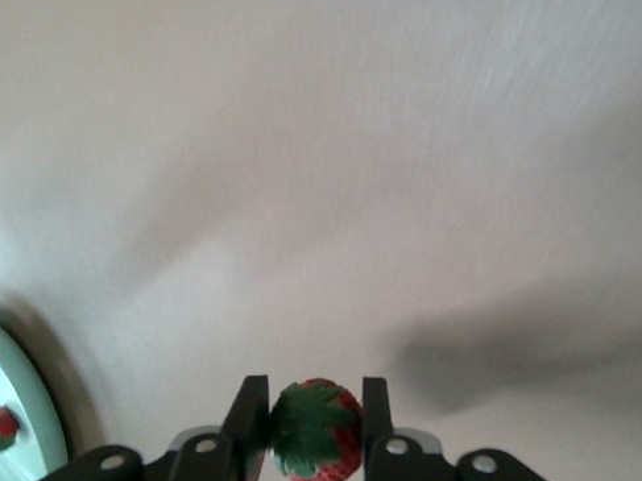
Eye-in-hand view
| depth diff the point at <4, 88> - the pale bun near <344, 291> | No pale bun in this image |
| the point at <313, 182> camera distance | 7.8 inches |
